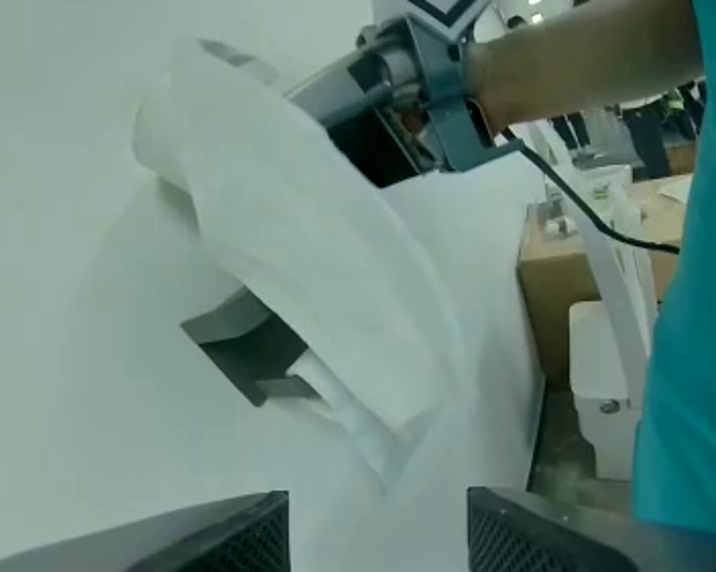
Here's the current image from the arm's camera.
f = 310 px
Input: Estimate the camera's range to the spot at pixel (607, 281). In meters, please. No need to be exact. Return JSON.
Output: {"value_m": 0.47}
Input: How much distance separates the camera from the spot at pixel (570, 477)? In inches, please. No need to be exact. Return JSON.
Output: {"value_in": 32}
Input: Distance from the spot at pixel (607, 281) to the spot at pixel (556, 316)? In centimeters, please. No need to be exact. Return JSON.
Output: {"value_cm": 54}
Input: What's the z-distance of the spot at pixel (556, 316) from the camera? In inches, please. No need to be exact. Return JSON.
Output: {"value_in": 37}
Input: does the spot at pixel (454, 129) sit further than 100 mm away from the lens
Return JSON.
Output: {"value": true}
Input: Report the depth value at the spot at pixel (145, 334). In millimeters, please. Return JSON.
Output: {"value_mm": 201}
